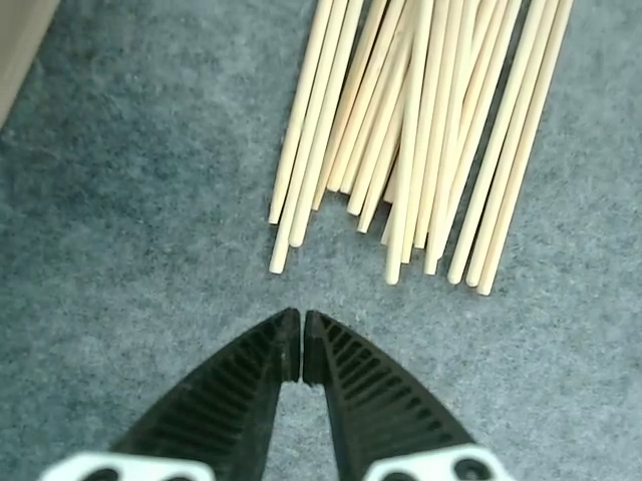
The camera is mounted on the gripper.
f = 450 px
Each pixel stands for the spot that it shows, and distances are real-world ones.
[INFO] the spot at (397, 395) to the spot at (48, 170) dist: 155mm
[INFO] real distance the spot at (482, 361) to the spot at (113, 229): 161mm
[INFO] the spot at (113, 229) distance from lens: 175mm
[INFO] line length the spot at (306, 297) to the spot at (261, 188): 48mm
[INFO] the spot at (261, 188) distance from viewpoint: 182mm
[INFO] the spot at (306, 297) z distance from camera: 187mm
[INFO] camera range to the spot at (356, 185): 181mm
